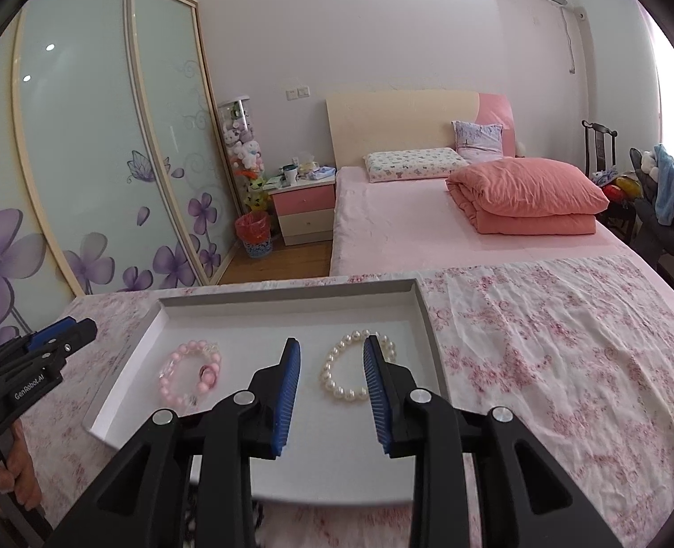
How far is the spot at (304,86) from where the picture was taken? A rough figure will do.
Answer: I'd say 1.7m.
Can you see whether the spot at (111,247) or the spot at (226,131) is farther from the camera?
Answer: The spot at (226,131), by depth.
Estimate the camera's range to the spot at (369,402). A rough figure will do.
Answer: The camera is 0.2m from the spot at (369,402).
How long would a straight line from the spot at (111,247) to the spot at (304,86) be? A rough figure will do.
Answer: Estimated: 1.7m.
Please report the distance between the lens and the spot at (270,94). A rough figure will do.
Answer: The spot at (270,94) sits about 1.7m away.
From this vantage point, how far off is the spot at (437,209)? A rough figure will do.
Answer: 1.2m or so.
The spot at (459,141) and the spot at (369,402): distance? A rough figure will do.
Answer: Estimated: 2.0m.
the camera and the spot at (459,141) less than 3m apart? Write 1 for yes and 0 for no.
Answer: 1
